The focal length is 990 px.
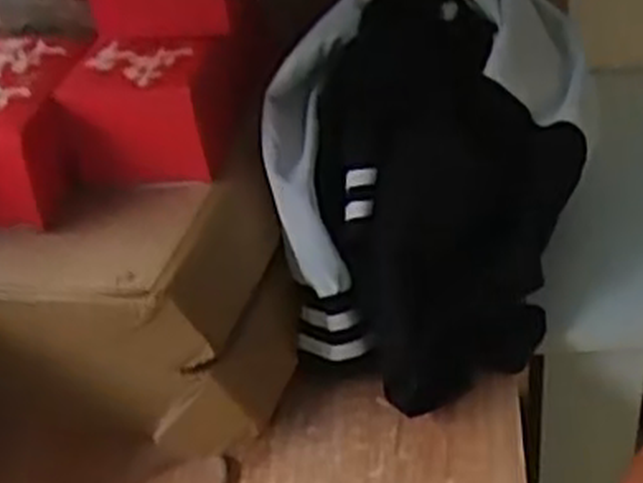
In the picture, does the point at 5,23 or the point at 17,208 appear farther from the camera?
the point at 5,23

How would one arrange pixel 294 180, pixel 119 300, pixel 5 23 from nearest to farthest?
pixel 119 300, pixel 294 180, pixel 5 23

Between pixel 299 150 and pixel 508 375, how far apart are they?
205 millimetres

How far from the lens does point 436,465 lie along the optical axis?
60.7 centimetres

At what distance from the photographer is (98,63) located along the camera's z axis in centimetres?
65.3

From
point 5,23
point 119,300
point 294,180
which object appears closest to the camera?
point 119,300

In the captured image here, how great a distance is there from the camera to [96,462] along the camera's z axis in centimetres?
66.3

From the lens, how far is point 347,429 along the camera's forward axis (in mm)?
640

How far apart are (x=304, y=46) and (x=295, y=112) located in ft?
0.143

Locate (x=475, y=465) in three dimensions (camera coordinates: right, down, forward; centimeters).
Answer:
(9.5, 14.0, 60.4)

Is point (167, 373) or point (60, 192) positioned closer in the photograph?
point (167, 373)

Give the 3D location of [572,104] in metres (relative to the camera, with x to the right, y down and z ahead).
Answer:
(0.180, -0.099, 0.704)

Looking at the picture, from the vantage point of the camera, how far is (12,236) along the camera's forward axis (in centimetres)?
61.2

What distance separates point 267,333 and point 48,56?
0.713ft

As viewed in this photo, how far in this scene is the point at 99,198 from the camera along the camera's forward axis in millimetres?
679

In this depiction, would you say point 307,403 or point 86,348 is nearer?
point 86,348

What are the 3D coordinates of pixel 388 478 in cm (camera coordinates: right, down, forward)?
(4.1, 14.7, 60.5)

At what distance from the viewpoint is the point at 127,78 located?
0.625 metres

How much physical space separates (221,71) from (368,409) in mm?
236

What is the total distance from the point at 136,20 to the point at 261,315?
201mm

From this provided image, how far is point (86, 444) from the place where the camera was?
0.658m

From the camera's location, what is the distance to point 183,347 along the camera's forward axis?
1.912ft

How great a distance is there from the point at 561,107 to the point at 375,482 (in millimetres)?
297
